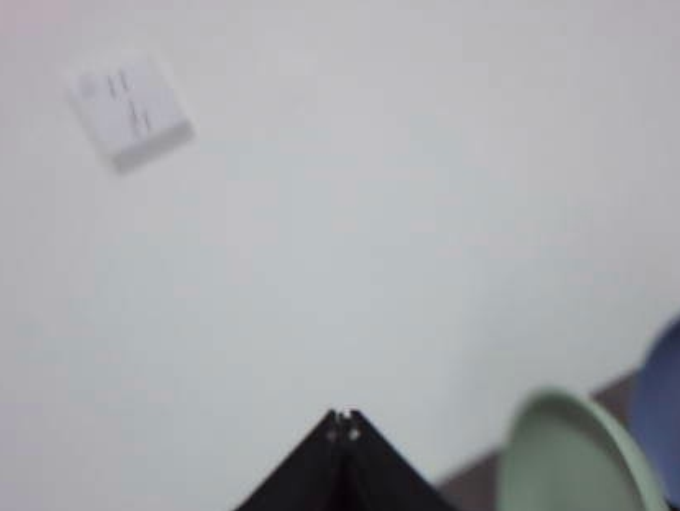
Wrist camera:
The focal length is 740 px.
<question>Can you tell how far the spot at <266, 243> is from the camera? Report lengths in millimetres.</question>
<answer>About 765 mm from the camera.</answer>
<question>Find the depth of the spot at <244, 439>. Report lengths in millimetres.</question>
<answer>Around 774 mm.</answer>
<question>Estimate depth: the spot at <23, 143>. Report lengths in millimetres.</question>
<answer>Roughly 718 mm from the viewpoint.</answer>
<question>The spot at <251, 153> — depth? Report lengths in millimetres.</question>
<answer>758 mm.</answer>
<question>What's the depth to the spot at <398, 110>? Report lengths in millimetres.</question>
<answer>785 mm or so.</answer>
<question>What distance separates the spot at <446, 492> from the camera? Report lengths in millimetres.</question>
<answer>It's roughly 785 mm from the lens.</answer>
